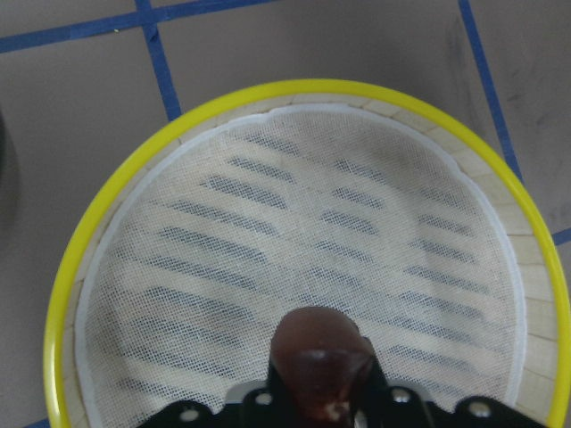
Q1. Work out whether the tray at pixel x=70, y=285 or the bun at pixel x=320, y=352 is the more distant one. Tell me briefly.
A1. Looks like the tray.

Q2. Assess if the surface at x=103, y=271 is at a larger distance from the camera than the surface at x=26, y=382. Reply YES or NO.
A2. NO

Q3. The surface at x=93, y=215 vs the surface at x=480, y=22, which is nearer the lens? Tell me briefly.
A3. The surface at x=93, y=215, I think.

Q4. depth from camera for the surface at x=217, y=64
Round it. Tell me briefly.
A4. That's 0.29 m.

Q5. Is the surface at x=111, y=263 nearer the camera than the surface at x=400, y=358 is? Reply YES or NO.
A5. YES

